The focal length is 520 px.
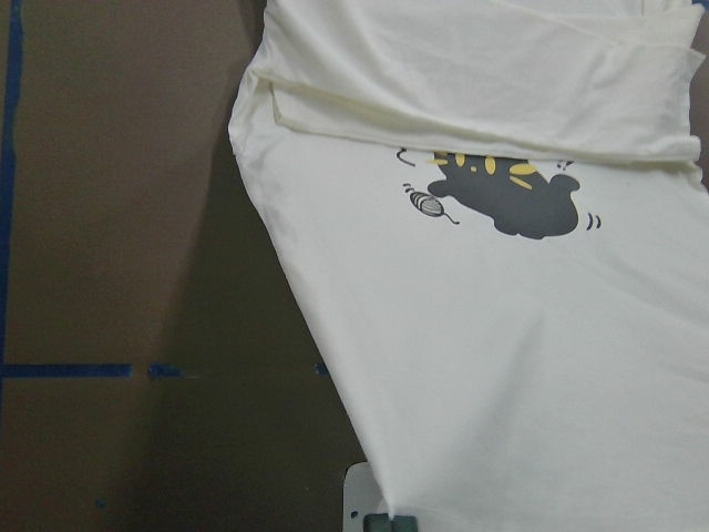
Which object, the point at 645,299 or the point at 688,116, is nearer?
the point at 645,299

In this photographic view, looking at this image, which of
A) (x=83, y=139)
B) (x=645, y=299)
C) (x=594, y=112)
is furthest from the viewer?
(x=594, y=112)

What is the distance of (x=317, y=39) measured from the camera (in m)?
0.41

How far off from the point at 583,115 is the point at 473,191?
153mm

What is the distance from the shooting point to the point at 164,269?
397mm

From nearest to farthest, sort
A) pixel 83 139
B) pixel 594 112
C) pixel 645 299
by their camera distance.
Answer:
pixel 83 139, pixel 645 299, pixel 594 112

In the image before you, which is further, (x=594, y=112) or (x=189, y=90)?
(x=594, y=112)

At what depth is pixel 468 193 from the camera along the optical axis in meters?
0.43

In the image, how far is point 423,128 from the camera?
0.44 metres

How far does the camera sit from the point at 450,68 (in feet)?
1.48

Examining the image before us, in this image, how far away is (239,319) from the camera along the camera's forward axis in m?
0.41

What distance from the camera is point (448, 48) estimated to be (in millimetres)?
449

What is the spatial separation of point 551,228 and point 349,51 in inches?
8.89

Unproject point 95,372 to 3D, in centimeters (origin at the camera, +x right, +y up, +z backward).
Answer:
(-19.2, -7.7, -38.2)

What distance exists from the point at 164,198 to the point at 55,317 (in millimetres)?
117

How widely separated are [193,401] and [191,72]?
259mm

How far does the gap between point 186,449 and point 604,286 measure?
1.180 ft

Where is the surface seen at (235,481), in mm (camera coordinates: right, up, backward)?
(-95, -169, -410)

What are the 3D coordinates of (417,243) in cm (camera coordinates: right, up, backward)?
(4.6, 1.9, -38.0)

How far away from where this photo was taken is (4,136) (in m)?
0.37

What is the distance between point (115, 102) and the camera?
391 mm

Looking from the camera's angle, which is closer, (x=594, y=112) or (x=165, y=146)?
(x=165, y=146)
